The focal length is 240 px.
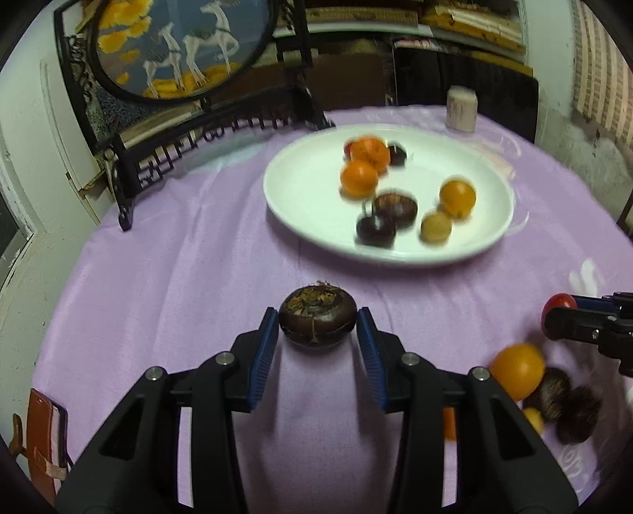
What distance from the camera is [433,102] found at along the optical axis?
1.984m

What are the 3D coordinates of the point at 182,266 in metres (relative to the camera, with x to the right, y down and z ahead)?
(-0.126, 0.015, 0.206)

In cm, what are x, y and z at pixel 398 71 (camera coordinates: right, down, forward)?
(35.7, -78.3, 80.6)

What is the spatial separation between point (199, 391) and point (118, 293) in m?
0.219

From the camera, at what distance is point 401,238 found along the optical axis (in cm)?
19.1

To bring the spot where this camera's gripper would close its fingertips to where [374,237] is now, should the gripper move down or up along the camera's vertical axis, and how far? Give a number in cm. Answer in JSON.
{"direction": "up", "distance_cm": 4.5}

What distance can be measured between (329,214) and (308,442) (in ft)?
0.610

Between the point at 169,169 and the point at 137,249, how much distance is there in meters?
0.173

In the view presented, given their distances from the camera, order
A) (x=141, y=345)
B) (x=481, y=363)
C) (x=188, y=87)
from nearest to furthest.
1. (x=481, y=363)
2. (x=141, y=345)
3. (x=188, y=87)

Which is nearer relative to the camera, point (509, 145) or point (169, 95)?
point (169, 95)

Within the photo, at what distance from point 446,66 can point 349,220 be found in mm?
2442

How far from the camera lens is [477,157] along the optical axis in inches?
9.23

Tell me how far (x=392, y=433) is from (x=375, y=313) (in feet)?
0.260

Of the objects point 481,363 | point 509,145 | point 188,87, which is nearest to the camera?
point 481,363

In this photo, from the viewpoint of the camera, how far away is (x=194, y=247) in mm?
223

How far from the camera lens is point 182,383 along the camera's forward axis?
0.067m

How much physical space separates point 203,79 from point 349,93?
835mm

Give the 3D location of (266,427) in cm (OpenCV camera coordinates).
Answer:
(-2.8, 10.0, 10.8)

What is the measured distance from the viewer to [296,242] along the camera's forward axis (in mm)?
209

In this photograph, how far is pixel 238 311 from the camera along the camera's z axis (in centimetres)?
16.7

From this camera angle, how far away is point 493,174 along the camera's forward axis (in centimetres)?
20.9

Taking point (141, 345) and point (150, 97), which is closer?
point (141, 345)

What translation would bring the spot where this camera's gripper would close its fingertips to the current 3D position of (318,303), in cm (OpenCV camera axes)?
(0.1, -0.9, -1.3)

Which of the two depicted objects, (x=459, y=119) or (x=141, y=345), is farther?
(x=459, y=119)

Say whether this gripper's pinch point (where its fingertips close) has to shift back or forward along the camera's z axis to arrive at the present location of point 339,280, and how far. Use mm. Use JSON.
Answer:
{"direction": "forward", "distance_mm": 46}

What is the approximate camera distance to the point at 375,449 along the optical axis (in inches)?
3.70

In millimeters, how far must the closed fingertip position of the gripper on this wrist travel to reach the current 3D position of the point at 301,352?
32
